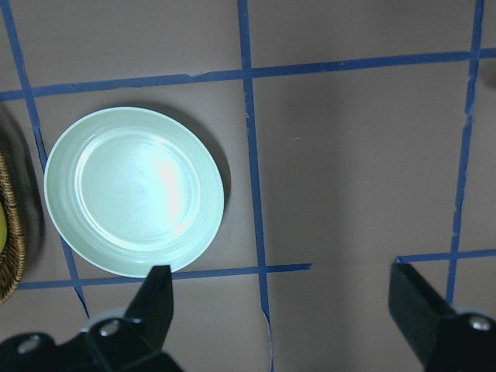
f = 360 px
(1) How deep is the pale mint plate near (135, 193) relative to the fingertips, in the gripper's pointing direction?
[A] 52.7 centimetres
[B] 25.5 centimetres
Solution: B
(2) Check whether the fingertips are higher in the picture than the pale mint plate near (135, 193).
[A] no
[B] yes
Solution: A
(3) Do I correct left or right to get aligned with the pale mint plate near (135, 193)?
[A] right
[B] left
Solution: B
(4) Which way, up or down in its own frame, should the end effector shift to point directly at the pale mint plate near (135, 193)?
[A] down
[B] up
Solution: A
